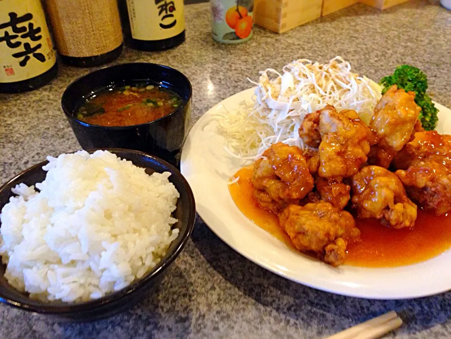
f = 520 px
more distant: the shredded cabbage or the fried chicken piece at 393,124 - the shredded cabbage
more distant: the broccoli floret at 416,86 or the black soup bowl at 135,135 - the broccoli floret
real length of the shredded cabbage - 132mm
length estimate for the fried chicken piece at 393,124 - 56mm
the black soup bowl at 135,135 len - 98mm
